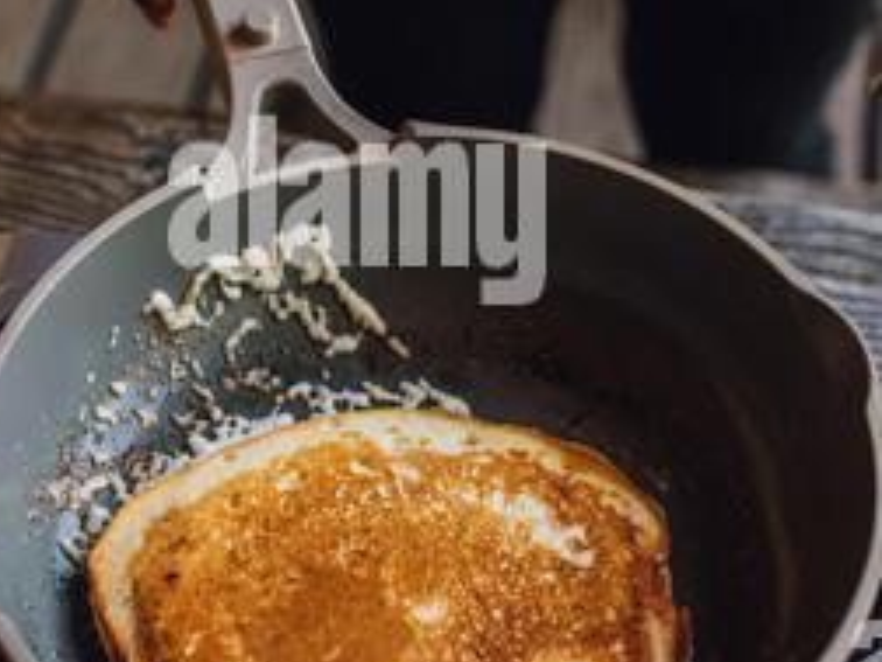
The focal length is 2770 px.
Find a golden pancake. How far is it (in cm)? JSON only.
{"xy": [390, 621], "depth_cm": 83.2}
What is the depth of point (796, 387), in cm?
86.7
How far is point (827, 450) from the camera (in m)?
0.84
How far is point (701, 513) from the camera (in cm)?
88.9
